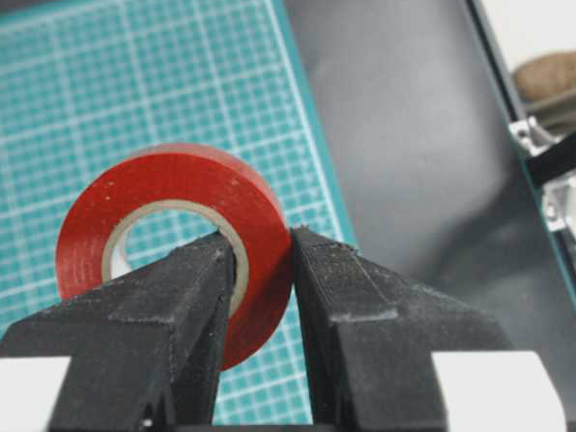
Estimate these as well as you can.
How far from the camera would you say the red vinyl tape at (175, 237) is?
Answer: ~39.7 centimeters
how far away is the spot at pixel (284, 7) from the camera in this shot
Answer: ~42.9 centimeters
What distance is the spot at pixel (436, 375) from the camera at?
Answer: ~7.4 centimeters
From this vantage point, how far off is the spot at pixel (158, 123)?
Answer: ~41.2 centimeters
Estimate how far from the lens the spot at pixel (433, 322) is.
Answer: ~9.1 centimeters
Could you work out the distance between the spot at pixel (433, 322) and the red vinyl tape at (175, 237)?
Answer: ~32.1 centimeters
